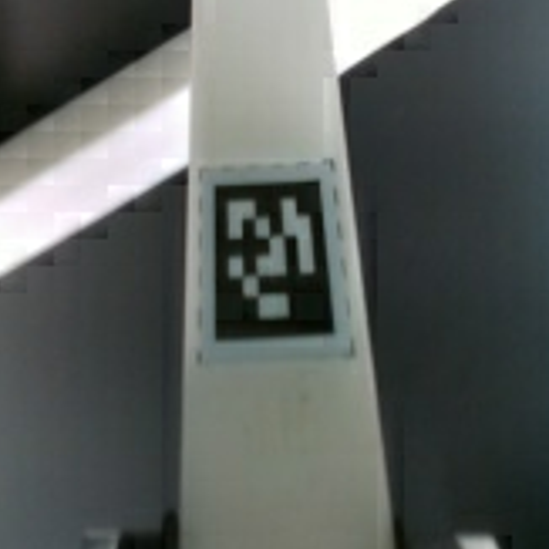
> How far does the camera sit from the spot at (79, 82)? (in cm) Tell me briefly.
Seen from the camera, the spot at (79, 82) lies at a depth of 24.9 centimeters.
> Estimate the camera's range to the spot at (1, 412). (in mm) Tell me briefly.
From the viewpoint of this photo, the spot at (1, 412) is 317 millimeters away.
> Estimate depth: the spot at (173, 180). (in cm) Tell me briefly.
The distance between the lens and the spot at (173, 180) is 27.5 centimeters.
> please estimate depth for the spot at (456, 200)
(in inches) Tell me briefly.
The spot at (456, 200) appears at a camera distance of 12.0 inches.
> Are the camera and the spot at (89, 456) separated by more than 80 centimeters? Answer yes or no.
no
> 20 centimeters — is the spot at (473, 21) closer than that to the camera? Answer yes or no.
no
